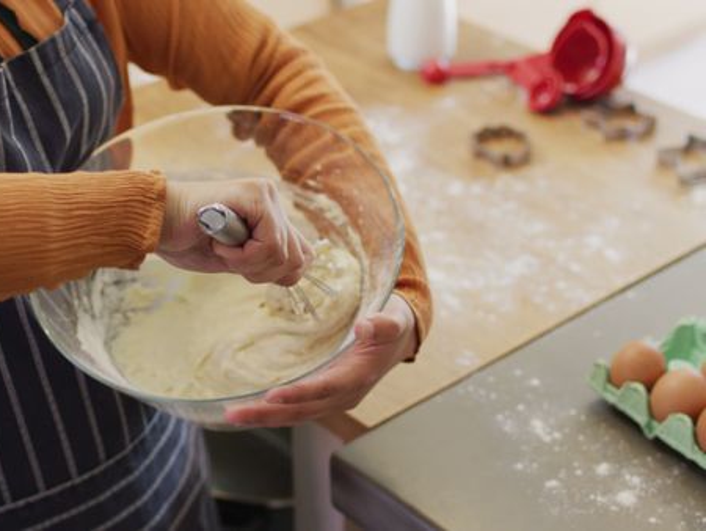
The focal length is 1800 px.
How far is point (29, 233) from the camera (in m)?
1.164
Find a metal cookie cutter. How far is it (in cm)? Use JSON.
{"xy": [620, 120], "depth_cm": 187.2}
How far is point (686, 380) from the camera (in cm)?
140.1
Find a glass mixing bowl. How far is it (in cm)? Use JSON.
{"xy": [218, 157], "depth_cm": 159.5}
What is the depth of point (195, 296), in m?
1.488
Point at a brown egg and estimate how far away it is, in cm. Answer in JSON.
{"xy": [637, 365], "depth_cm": 143.3}
